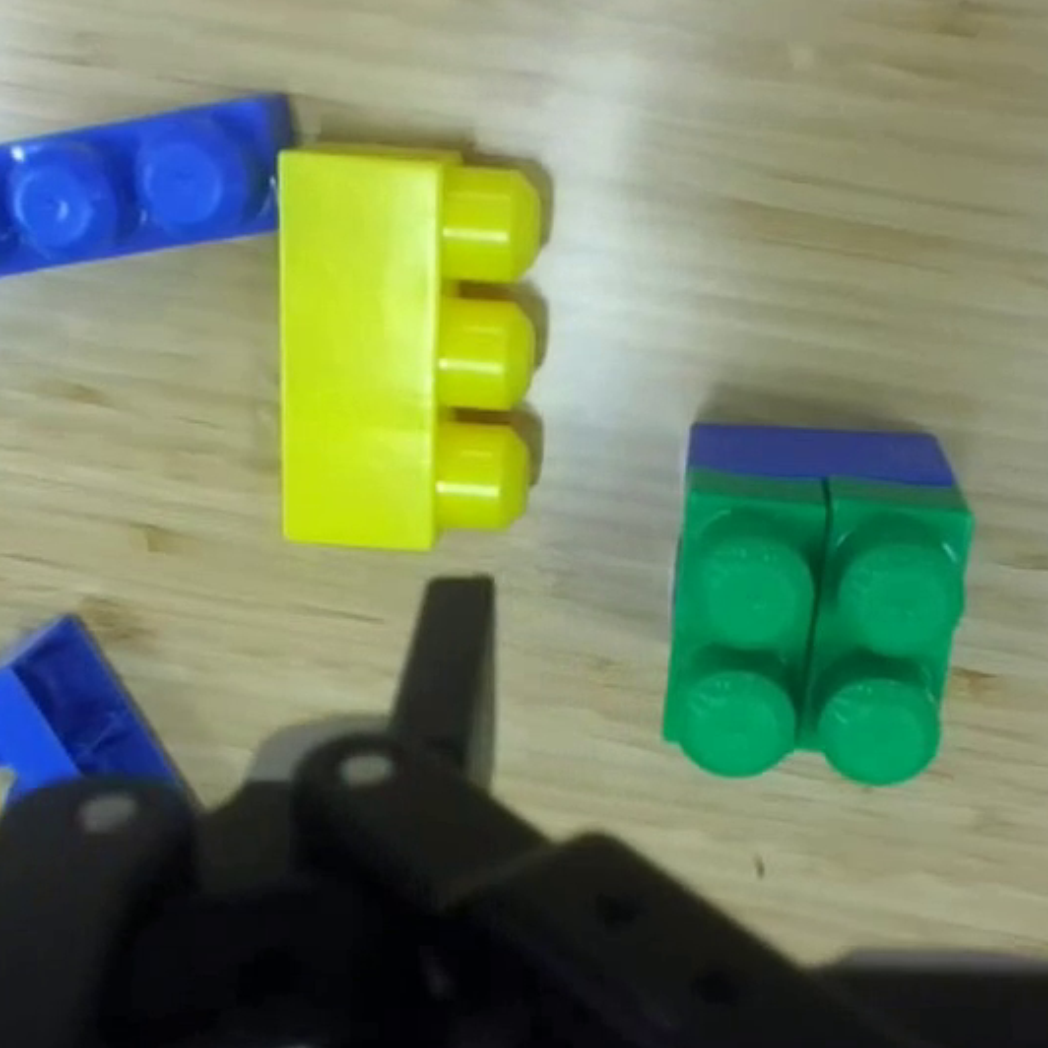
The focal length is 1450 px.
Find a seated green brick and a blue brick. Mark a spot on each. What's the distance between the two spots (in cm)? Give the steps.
Seated green brick: pixel (755, 523), depth ~ 31.1 cm
Blue brick: pixel (150, 184), depth ~ 32.8 cm
Gap in the image plane ~ 15.6 cm
Depth gap = 32.8 - 31.1 = 1.7 cm
Total distance = sqrt(gap in the image plane**2 + depth gap**2) = sqrt(15.6**2 + 1.7**2) = 15.7 cm
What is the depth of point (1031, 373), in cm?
36.8
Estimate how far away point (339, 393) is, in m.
0.35
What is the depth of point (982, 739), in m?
0.40
